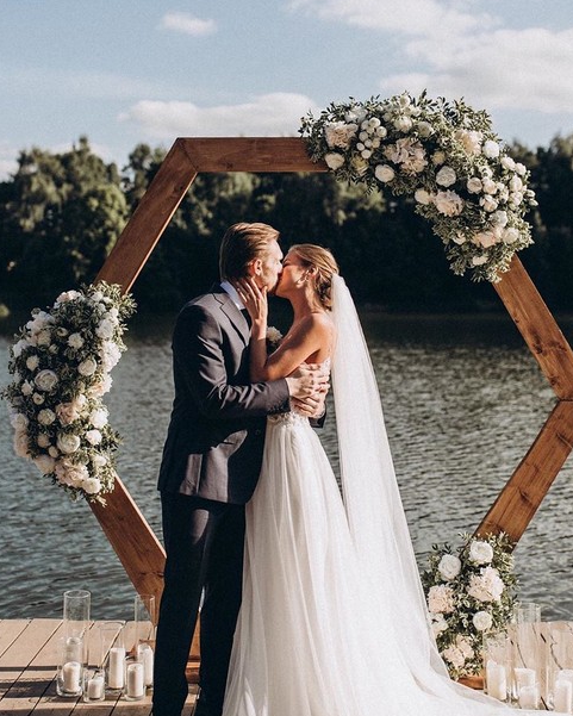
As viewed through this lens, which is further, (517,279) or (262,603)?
(517,279)

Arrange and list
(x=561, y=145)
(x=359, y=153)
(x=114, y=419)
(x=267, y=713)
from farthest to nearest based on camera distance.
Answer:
(x=561, y=145)
(x=114, y=419)
(x=359, y=153)
(x=267, y=713)

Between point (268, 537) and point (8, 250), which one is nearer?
point (268, 537)

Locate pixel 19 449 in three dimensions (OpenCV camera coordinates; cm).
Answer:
(-131, 45, 515)

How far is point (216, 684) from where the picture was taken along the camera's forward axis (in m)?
4.63

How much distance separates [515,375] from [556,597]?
599 inches

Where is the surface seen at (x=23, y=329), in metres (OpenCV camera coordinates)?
(-1.30, -0.14, 5.19)

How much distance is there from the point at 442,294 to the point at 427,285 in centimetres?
91

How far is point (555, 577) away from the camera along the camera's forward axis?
32.6ft

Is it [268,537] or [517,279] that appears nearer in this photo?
[268,537]

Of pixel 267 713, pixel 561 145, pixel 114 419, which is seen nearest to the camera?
pixel 267 713

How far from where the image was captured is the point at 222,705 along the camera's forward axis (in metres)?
4.59

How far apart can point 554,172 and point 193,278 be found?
17.3m

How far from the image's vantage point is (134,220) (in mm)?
5381

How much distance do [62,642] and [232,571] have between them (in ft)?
3.62

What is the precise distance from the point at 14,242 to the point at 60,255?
201 inches

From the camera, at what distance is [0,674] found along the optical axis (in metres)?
5.34

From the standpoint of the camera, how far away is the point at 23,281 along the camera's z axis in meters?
55.3

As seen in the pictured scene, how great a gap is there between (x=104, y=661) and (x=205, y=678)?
0.72m

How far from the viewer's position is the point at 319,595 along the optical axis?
14.4 ft

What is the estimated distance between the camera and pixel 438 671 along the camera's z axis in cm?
487

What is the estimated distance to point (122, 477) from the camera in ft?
44.7

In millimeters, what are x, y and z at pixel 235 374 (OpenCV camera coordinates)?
(-217, 71, 4448)
